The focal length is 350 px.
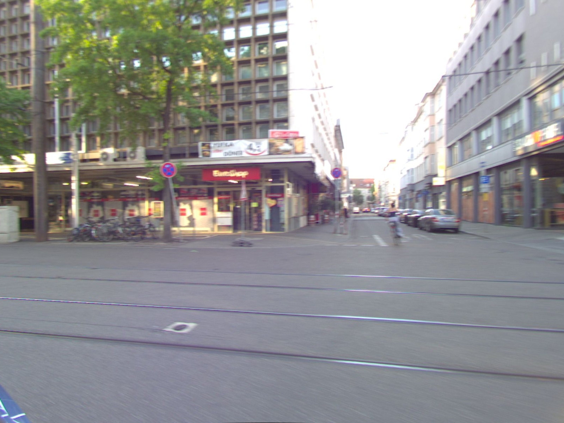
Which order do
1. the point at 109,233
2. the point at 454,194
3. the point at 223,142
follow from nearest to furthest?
the point at 109,233
the point at 223,142
the point at 454,194

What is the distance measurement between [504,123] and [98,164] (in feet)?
80.6

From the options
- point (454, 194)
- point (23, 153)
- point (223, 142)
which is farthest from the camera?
point (454, 194)

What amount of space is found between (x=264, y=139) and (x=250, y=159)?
1133 millimetres

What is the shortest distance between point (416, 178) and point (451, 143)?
21.6 meters

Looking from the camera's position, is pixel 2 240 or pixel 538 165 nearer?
pixel 2 240

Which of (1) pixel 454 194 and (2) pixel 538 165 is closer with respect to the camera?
(2) pixel 538 165

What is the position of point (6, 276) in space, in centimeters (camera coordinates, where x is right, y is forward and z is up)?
(-662, 819, -152)

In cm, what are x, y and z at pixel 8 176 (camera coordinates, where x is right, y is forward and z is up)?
(-1567, 1951, 193)

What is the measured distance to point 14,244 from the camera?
51.5ft

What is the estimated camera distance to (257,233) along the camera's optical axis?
18.8 m

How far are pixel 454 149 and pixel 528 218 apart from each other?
53.9ft

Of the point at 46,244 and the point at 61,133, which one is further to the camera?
the point at 61,133

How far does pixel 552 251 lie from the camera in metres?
12.2

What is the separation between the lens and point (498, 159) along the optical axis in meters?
23.3

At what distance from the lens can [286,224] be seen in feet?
60.2

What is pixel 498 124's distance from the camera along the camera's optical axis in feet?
79.6

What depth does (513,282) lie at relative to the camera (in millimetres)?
7059

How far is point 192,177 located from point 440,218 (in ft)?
49.8

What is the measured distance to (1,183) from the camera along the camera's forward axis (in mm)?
19923

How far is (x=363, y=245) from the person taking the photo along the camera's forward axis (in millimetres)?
14028

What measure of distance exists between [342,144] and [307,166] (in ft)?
146

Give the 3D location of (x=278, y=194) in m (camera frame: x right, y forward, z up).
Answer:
(-0.19, 18.76, 0.90)
